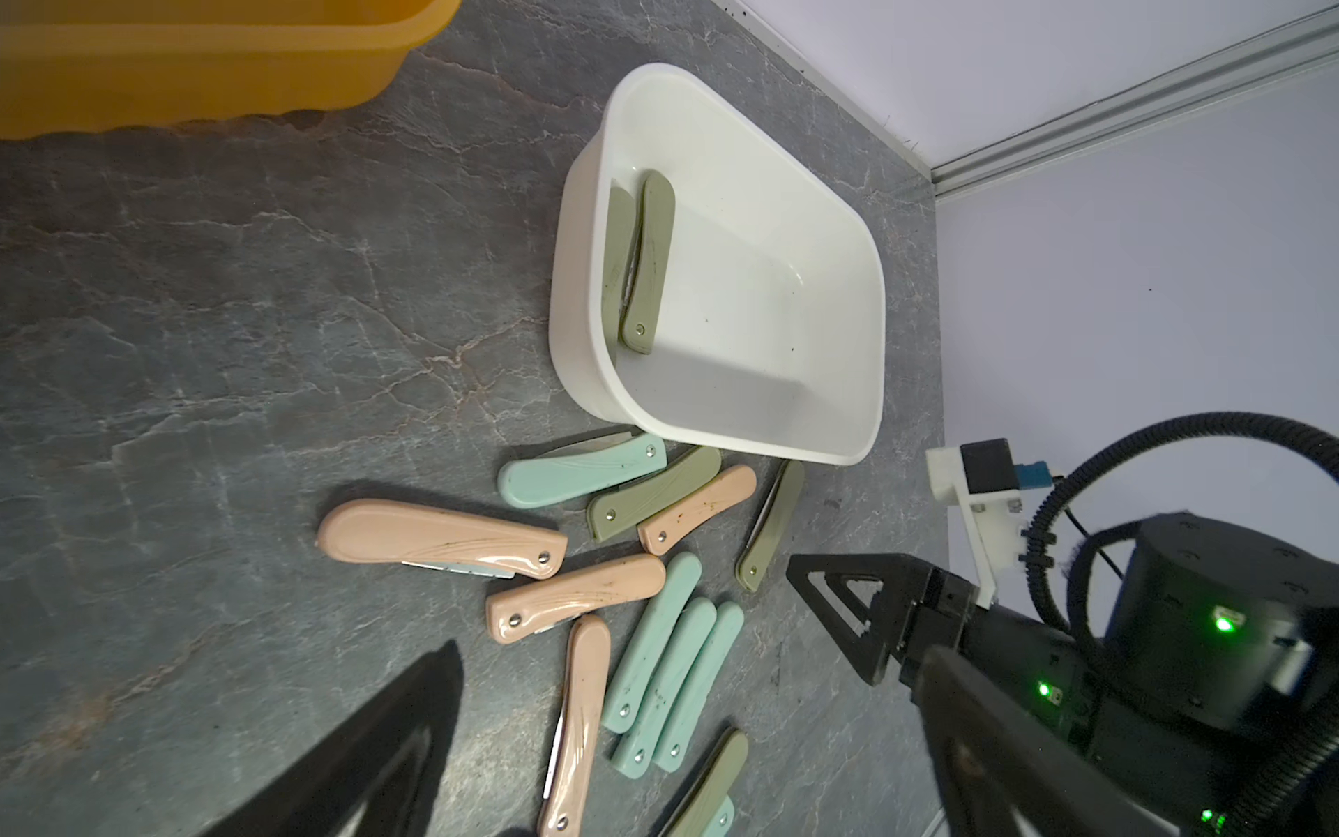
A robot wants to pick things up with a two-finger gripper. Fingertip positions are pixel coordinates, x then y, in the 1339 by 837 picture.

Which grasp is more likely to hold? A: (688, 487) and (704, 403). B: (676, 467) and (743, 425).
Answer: A

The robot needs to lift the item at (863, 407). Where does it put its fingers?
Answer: [[697, 497], [725, 396]]

